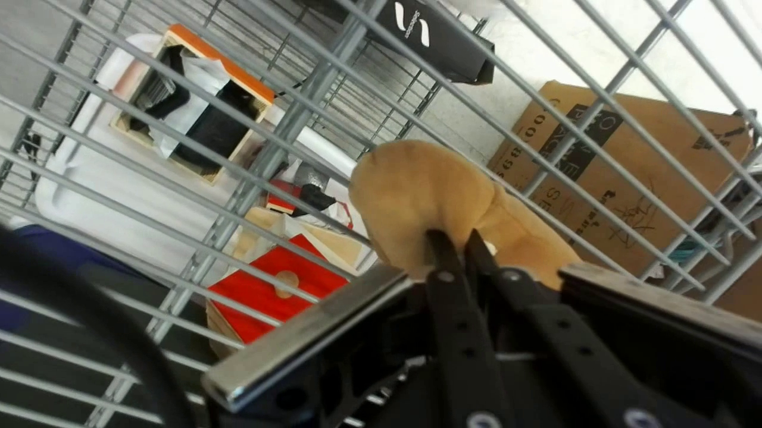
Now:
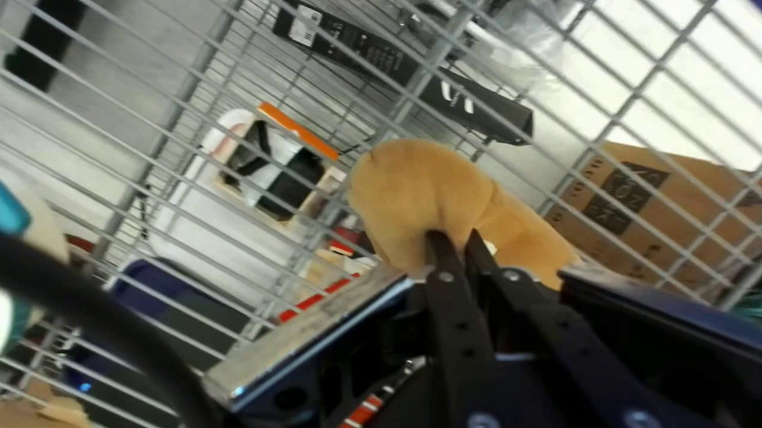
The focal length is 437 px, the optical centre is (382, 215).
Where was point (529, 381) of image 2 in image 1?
on the gripper
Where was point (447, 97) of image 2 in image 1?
[401, 26]
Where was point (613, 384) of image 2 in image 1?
on the gripper
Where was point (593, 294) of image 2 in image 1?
on the gripper
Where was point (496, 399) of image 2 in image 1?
on the gripper
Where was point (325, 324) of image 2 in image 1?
on the gripper
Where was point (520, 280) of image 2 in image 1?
on the gripper
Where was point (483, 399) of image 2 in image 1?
on the gripper
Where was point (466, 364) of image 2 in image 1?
on the gripper
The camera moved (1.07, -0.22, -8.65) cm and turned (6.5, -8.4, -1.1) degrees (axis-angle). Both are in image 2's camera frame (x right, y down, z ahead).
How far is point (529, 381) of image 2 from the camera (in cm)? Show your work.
Same point in image 1: it moves with the camera, so can't triangulate
Estimated depth ≈ 9.0 cm
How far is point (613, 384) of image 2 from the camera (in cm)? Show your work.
Same point in image 1: it moves with the camera, so can't triangulate
Estimated depth ≈ 8.2 cm
